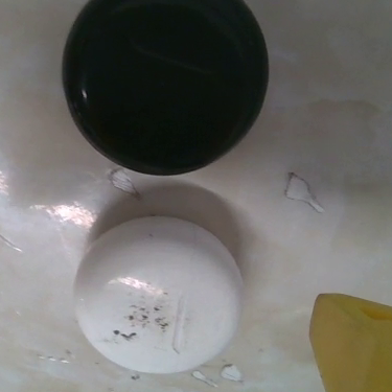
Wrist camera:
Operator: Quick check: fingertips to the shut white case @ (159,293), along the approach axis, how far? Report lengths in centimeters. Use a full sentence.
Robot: Ignoring sideways offset, the shut white case @ (159,293) is ahead of the fingertips along the approach axis by 1.7 centimeters.
